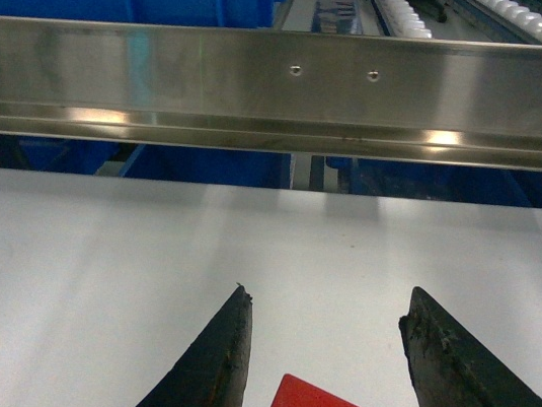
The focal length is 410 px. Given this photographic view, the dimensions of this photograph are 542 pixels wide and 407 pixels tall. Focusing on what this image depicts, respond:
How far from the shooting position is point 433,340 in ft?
0.259

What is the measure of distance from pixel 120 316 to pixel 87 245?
9.2cm

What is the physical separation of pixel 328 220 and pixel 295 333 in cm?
13.1

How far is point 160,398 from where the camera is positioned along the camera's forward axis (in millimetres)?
65

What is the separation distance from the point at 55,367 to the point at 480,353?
0.332m

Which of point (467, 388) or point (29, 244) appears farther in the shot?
point (29, 244)

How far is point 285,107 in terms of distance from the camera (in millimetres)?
333

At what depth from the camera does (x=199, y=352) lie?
0.247 feet

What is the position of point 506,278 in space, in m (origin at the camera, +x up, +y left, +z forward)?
(-0.070, -0.220, 0.368)

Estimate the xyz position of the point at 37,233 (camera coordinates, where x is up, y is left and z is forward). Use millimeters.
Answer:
(-30, 231, 412)

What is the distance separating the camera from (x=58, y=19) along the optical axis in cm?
30.7

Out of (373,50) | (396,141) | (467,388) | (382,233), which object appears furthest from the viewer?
(382,233)

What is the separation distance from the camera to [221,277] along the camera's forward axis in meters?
0.371

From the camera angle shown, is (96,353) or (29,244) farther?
(29,244)

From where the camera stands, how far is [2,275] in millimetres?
377

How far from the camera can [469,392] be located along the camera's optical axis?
6.7 cm

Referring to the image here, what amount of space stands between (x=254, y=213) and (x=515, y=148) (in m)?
0.249

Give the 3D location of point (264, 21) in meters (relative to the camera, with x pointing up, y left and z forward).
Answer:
(0.143, 0.004, 0.321)

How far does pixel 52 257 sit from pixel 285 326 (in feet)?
0.758

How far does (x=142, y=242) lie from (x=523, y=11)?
1.868 ft

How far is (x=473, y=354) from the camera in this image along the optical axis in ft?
0.238

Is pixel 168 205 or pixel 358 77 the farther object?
pixel 168 205

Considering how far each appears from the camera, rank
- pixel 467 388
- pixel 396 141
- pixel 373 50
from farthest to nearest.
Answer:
1. pixel 396 141
2. pixel 373 50
3. pixel 467 388
